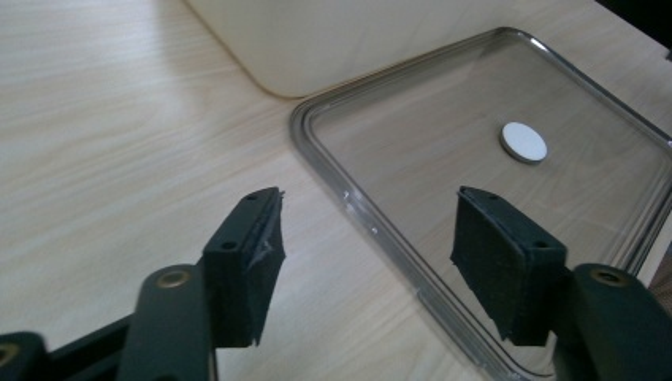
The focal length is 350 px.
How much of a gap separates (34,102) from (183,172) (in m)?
0.09

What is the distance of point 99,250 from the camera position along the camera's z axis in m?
0.15

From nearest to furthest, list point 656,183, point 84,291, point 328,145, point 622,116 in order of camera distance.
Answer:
point 84,291
point 328,145
point 656,183
point 622,116

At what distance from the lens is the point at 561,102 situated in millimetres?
306

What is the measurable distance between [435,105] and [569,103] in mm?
148

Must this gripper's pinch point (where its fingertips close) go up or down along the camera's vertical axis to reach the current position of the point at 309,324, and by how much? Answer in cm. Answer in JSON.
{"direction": "down", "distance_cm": 5.1}

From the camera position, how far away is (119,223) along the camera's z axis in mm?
155

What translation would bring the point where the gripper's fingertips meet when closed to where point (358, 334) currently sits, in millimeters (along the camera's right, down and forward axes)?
(1, 57, 41)

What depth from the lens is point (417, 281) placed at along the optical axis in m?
0.17

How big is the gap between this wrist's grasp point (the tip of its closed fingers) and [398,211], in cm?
8.6

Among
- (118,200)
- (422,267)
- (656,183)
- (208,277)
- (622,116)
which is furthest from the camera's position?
(622,116)

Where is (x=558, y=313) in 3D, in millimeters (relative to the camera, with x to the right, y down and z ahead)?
(46, 25, 71)

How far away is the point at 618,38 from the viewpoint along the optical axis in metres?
0.43

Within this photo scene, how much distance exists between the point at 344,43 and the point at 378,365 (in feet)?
0.56

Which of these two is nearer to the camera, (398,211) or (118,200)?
(118,200)

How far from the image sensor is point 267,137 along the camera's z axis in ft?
0.66

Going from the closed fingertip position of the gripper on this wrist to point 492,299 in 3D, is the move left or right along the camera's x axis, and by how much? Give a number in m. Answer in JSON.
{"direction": "right", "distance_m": 0.028}

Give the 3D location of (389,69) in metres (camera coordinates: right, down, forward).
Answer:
(0.040, -0.092, 0.260)

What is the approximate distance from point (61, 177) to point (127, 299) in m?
0.07

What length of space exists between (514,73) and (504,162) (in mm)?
120

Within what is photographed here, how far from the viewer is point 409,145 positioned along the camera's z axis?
0.23m

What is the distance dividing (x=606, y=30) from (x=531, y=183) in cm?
34.6

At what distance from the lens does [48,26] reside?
0.671 ft

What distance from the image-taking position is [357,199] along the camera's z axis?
19.3cm

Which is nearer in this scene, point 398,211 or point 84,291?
point 84,291

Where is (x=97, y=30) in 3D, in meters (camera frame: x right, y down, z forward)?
(-0.148, -0.099, 0.212)
